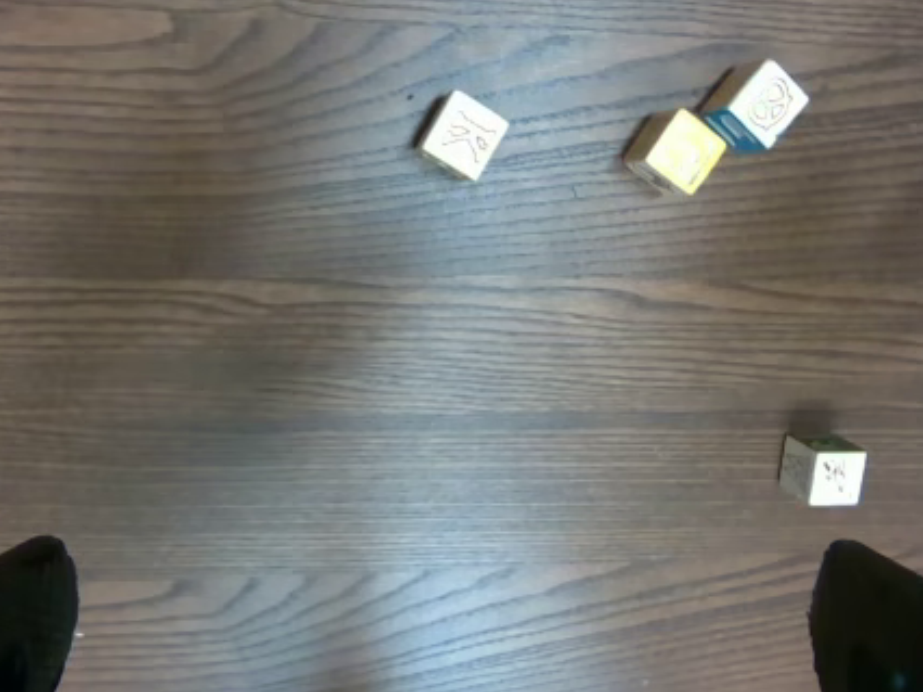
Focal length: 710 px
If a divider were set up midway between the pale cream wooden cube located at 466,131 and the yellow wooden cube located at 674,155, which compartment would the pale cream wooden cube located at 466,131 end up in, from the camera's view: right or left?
left
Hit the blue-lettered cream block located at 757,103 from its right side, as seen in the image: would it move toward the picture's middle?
yes
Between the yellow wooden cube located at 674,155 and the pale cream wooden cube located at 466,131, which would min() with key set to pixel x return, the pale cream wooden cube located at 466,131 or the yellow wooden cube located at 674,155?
the pale cream wooden cube
